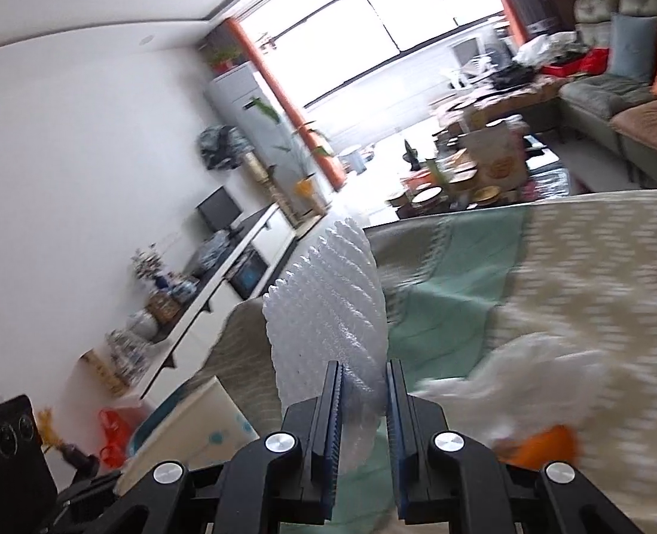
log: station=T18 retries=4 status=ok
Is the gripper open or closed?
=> The gripper is partly open, with a gap between its two jaws.
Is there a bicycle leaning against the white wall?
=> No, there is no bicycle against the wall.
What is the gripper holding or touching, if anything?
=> It is holding a piece of clear-white bubble wrap between its jaws.
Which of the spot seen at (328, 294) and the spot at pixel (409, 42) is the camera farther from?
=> I'd go with the spot at pixel (409, 42).
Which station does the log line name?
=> The log line names station T18.
